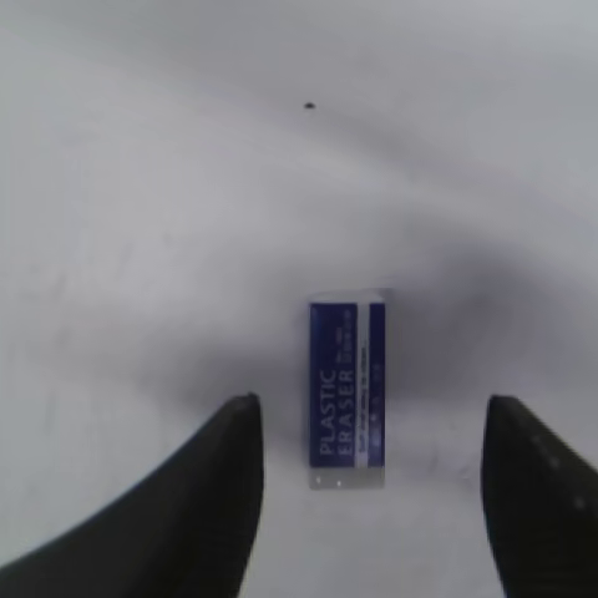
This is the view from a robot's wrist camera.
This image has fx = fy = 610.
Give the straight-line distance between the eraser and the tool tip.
36 millimeters
